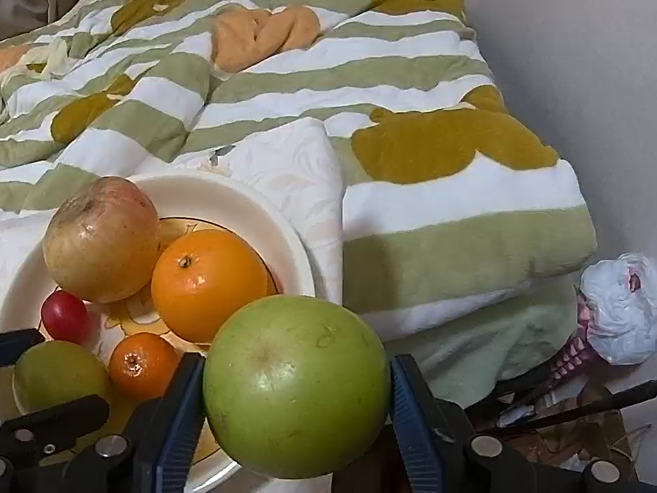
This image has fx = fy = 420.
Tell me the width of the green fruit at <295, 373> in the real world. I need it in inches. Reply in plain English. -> In reality, the green fruit at <295, 373> is 1.9 inches wide.
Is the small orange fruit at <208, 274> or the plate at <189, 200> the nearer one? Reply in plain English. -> Checking the small orange fruit at <208, 274> against the plate at <189, 200>, the one with less depth is the small orange fruit.
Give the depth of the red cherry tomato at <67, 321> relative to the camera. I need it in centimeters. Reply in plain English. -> The distance from the camera to the red cherry tomato at <67, 321> is 21.6 centimeters.
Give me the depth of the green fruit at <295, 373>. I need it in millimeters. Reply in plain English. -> From the viewpoint of this photo, the green fruit at <295, 373> is 95 millimeters away.
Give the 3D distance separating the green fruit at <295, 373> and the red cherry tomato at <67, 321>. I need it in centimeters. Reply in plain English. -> The direct distance between the green fruit at <295, 373> and the red cherry tomato at <67, 321> works out to 17.8 centimeters.
